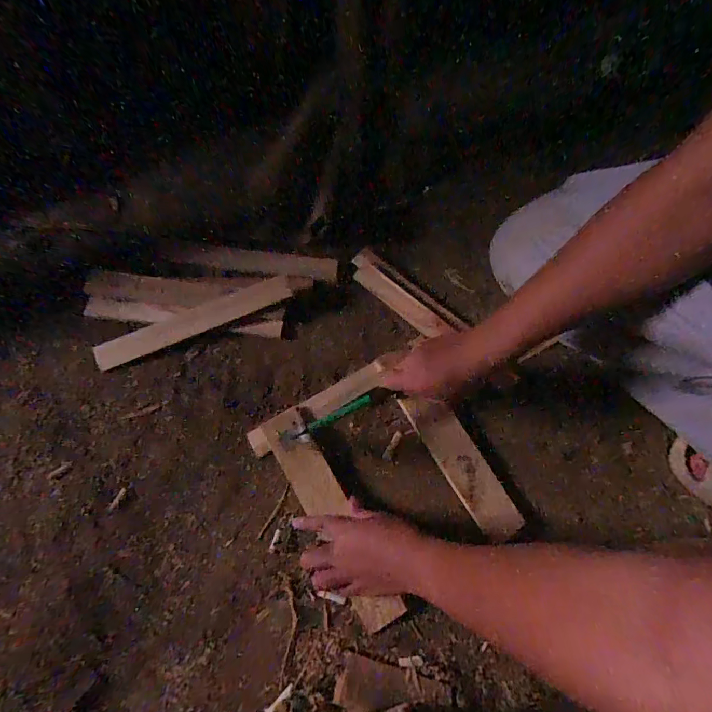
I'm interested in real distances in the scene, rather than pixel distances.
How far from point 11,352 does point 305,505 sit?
43.5 cm

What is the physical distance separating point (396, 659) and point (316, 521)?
17.9 cm

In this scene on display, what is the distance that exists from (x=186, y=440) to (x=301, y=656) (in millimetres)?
301

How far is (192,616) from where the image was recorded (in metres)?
0.501

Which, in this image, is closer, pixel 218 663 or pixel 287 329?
pixel 218 663

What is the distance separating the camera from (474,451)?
0.567 meters

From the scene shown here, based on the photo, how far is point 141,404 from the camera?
583 mm

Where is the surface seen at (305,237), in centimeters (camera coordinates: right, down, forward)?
(-7.5, -17.6, 61.9)

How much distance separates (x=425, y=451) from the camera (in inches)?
22.64

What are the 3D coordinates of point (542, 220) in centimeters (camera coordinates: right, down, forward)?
(24.9, -18.1, 55.9)

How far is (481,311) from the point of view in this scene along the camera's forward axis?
2.074ft

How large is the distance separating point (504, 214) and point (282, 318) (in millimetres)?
348

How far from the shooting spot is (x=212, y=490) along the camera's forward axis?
1.826 ft

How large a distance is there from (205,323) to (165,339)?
2.41 inches

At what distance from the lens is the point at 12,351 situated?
549 mm

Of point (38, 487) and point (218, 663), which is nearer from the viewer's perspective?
point (218, 663)

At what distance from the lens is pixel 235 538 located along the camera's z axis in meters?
0.538

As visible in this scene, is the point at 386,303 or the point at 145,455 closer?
the point at 145,455

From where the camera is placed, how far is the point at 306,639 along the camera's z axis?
0.495 metres

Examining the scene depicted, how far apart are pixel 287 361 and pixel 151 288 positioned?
8.56 inches

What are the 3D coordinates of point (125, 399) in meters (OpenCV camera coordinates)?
(-0.321, 0.061, 0.582)
